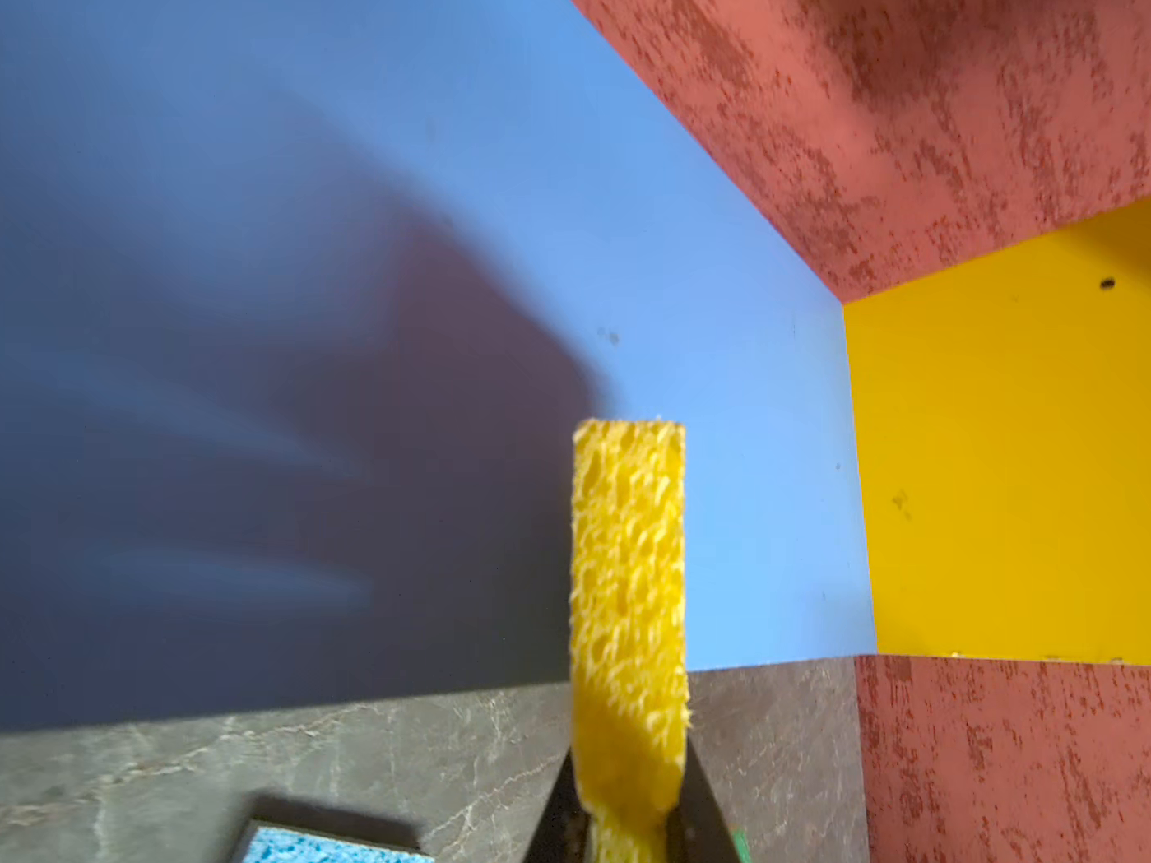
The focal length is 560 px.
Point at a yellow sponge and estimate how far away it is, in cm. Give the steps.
Position in the image: (628, 543)
Edges: (573, 683), (686, 682)
Size in pixels = √((686 − 573)² + (683 − 682)²) = 113 px
True size ≈ 1.5 cm
Distance = focal length × true size ÷ size in pixels = 560 × 1.5 ÷ 113 = 7.4 cm
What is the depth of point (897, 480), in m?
0.31
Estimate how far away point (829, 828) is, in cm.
54.0
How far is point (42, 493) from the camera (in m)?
0.07
